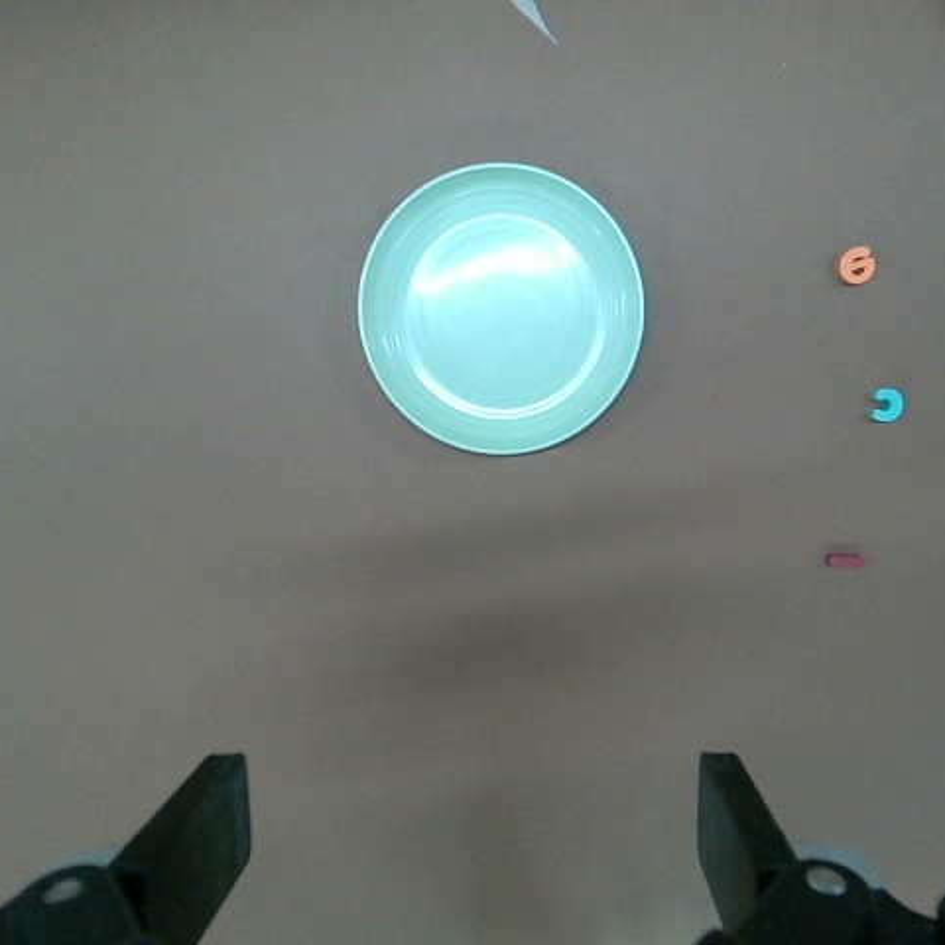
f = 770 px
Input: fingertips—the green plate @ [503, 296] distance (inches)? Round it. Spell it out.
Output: Seventeen inches
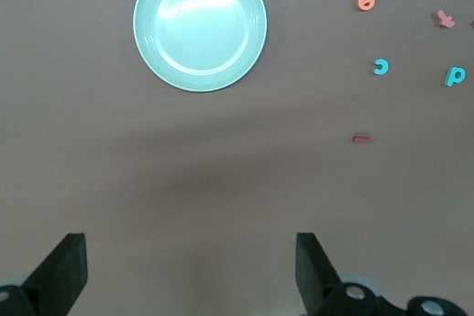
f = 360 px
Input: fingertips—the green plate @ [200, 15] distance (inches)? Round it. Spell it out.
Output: Seventeen inches
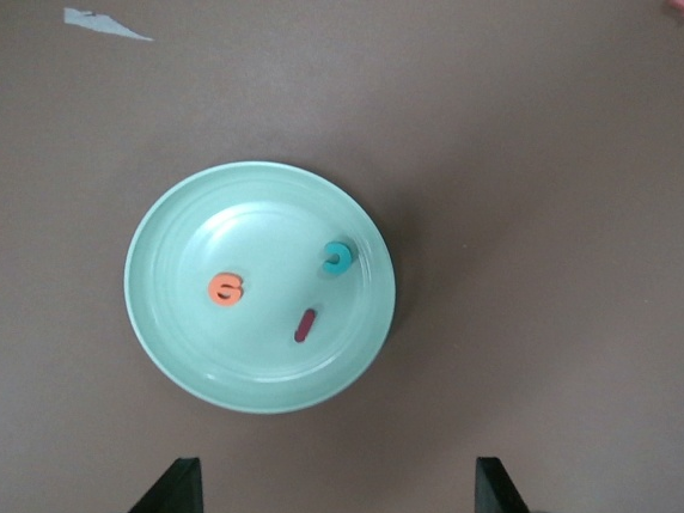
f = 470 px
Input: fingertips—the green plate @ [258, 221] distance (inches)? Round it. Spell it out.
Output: Nine inches
